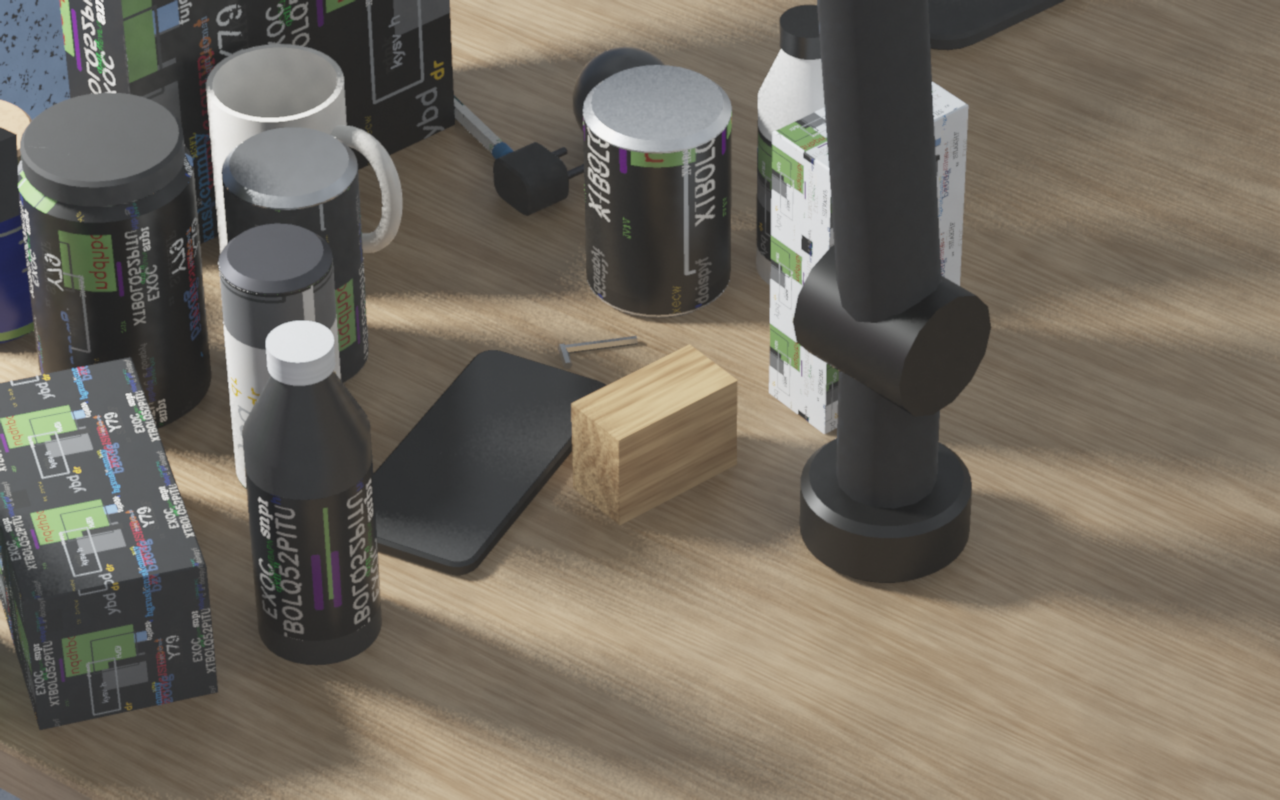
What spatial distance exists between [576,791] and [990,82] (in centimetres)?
59.8

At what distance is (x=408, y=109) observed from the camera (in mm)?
2302

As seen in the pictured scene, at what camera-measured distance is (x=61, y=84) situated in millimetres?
2738

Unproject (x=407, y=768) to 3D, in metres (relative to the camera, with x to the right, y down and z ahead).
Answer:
(-0.104, 0.165, 1.939)

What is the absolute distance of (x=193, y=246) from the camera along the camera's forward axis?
2086 millimetres

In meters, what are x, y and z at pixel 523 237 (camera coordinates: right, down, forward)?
(-0.061, -0.085, 2.252)

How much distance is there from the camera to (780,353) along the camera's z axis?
2.124 m

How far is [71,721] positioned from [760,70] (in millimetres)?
615

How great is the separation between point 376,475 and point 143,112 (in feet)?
0.679

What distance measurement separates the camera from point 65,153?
204.9 centimetres

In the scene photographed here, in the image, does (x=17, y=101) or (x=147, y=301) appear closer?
(x=147, y=301)

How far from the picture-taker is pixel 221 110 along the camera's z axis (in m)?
2.153

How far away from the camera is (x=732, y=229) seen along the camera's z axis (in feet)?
7.402

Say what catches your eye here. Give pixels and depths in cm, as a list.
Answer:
- block (654,434): 205.2 cm
- hex key (593,346): 217.4 cm

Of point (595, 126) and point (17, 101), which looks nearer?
point (595, 126)

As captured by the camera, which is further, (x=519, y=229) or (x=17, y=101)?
(x=17, y=101)

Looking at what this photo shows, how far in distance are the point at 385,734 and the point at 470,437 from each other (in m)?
0.206

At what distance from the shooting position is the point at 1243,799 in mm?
1919
